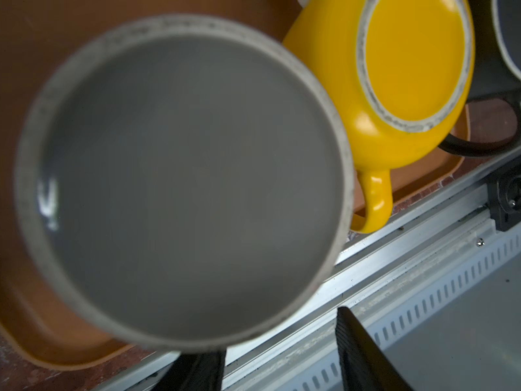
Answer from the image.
Q: how far is the orange tray @ (425, 173) in front of gripper along the direction its pointing
Tell me briefly.
A: Something like 0.139 meters.
Q: To reach the yellow ceramic mug, how far do I go left or right, up or down, forward or back? Answer in a sentence.
A: Go 0.039 meters to the right, 0.095 meters up and 0.029 meters forward.
Q: To get the tool pointing straight at the orange tray @ (425, 173), which way do I go and by how much? Answer in a sentence.
A: Correction is 0.144 meters to the right and 0.009 meters up.
